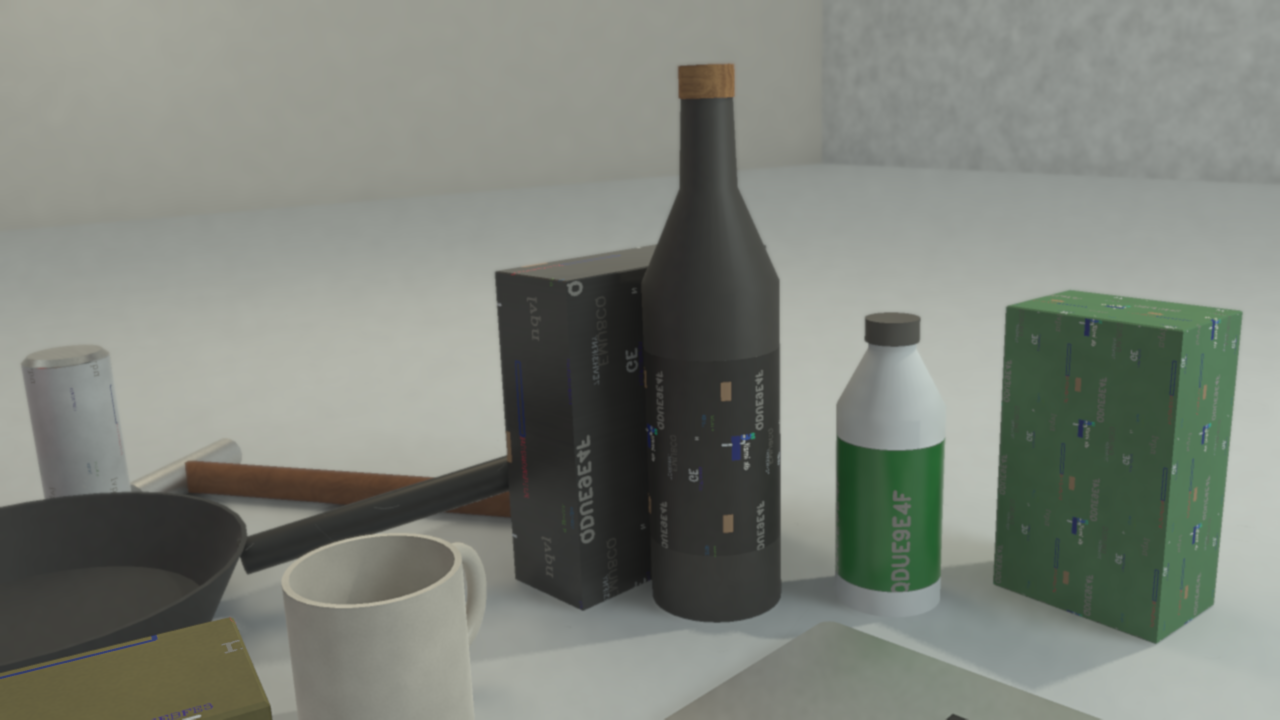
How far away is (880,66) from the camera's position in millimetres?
4011

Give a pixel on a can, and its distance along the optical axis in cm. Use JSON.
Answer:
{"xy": [75, 421], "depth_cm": 70.6}

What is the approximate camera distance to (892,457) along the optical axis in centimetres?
57.7

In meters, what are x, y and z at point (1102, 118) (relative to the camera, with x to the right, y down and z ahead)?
(1.408, -0.735, 3.279)

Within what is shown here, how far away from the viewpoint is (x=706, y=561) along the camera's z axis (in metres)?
0.59

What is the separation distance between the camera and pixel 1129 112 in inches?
126.05

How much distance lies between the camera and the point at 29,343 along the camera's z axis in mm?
1416

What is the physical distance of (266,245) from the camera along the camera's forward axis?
2.36m

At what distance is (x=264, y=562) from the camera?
623mm

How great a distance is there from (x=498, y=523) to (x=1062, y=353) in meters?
0.39

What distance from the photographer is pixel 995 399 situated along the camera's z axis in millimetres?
1006

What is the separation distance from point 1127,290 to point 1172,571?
1051 millimetres

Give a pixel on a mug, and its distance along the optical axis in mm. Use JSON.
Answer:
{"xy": [387, 638], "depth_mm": 449}

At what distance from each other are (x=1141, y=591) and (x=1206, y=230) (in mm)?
1754

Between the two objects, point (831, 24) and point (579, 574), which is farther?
point (831, 24)

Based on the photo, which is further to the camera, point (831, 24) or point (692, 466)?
point (831, 24)

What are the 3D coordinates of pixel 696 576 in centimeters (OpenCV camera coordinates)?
(3.1, 12.0, 59.5)

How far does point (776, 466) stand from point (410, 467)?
0.38 meters

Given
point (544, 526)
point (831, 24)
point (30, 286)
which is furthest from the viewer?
point (831, 24)
